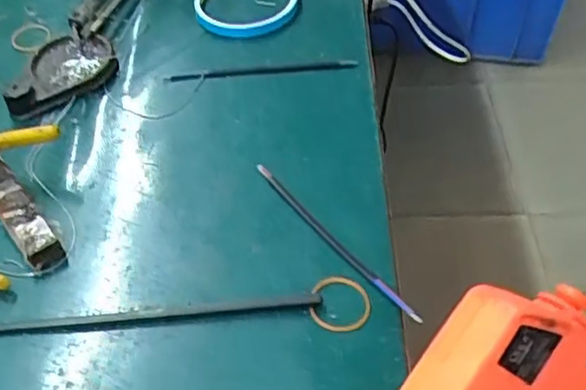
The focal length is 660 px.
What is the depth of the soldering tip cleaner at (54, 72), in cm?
49.4
